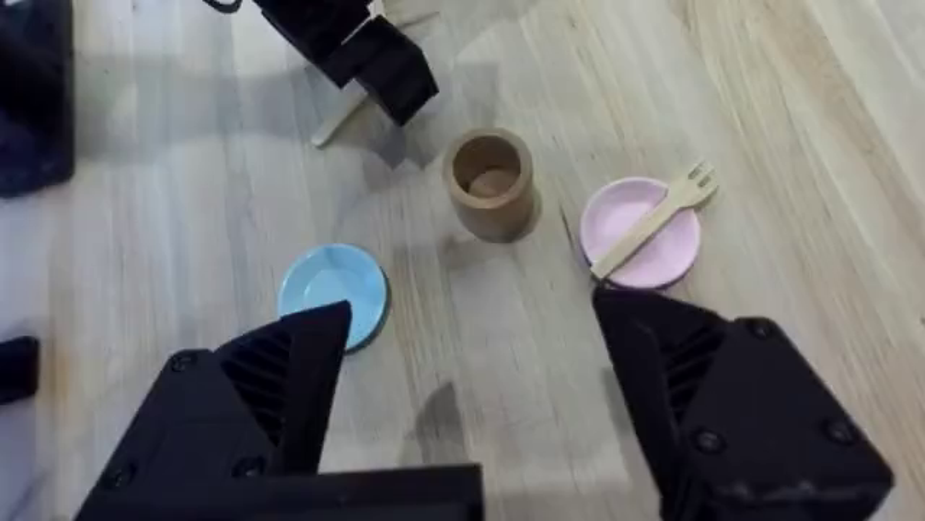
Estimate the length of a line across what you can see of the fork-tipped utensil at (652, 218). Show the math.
Real size ≈ 11.0 cm
Edge pixels: (591, 267), (713, 172)
Size in the image = √((713 - 591)² + (267 - 172)²) = 155 px
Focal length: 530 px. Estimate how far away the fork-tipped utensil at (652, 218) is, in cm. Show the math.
Depth = focal length × real size / size in the image = 530 × 11.0 / 155 = 37.6 cm
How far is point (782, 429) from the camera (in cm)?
10.5
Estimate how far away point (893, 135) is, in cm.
36.9
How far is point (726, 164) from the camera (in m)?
0.377
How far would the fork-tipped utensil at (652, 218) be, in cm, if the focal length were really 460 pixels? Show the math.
Depth = focal length × real size / size in the image = 460 × 11.0 / 155 = 32.6 cm
